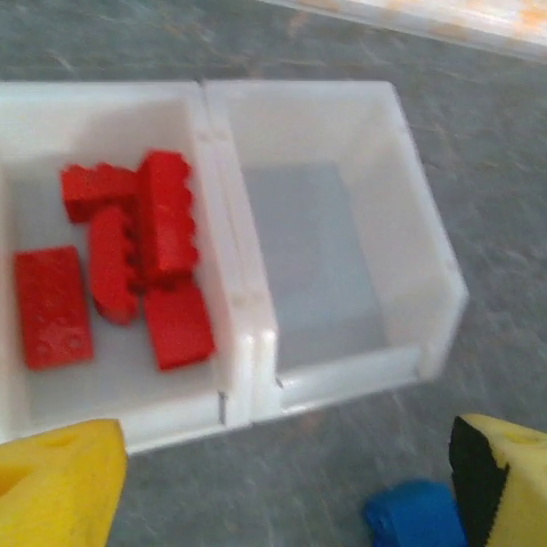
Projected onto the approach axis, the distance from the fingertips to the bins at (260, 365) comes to 0.105m.
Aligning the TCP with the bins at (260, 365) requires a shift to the left.
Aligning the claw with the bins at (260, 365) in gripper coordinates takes 0.011m to the left and 0.061m down.
